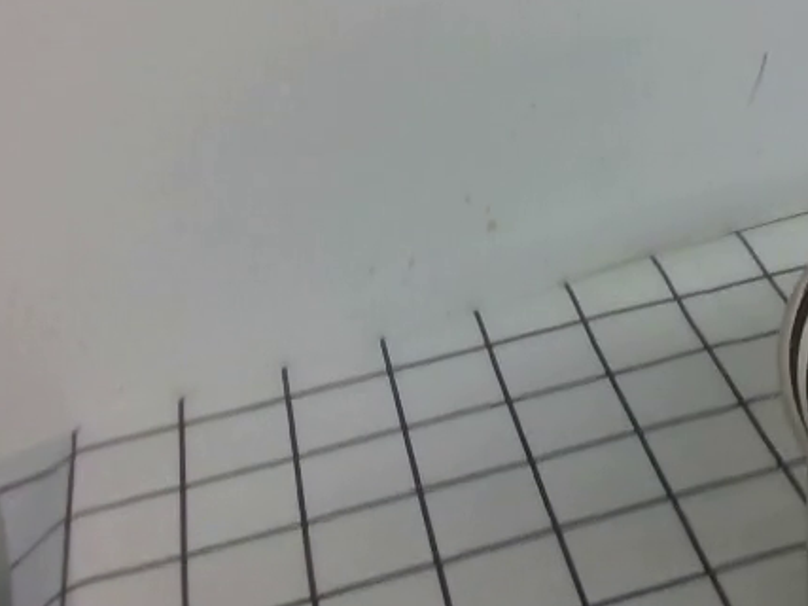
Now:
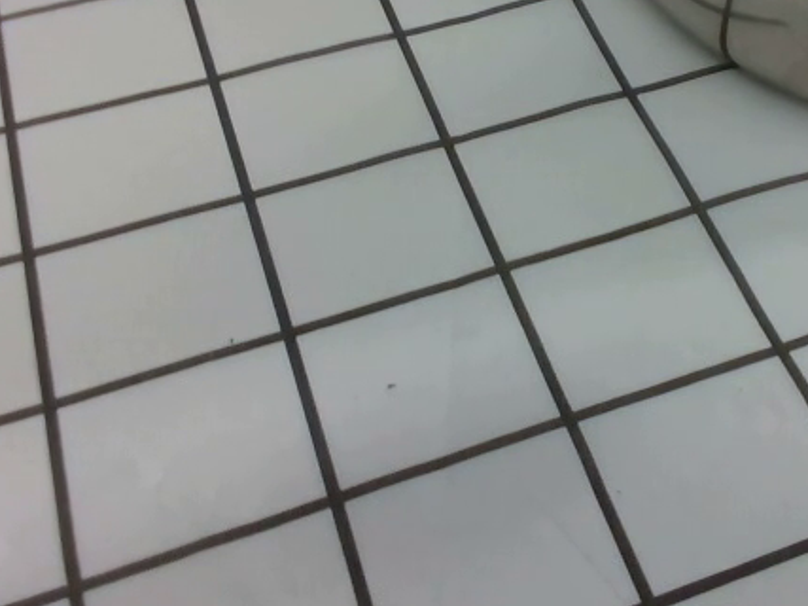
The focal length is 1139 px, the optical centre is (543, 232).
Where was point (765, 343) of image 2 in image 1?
out of view
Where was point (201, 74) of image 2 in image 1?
out of view
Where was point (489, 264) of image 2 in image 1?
out of view
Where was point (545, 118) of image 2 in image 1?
out of view
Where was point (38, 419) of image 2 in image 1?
out of view
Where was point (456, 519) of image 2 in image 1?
out of view
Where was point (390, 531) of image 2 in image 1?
out of view
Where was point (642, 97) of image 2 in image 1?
out of view
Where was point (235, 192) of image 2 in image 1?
out of view
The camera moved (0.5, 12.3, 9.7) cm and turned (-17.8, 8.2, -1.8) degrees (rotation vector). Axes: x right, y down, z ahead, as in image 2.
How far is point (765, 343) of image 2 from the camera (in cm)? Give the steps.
Match in image 1: out of view, so can't triangulate
Depth by eye: about 25.9 cm
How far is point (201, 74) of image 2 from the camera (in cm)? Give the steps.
Match in image 1: out of view, so can't triangulate
Depth by eye: about 30.4 cm
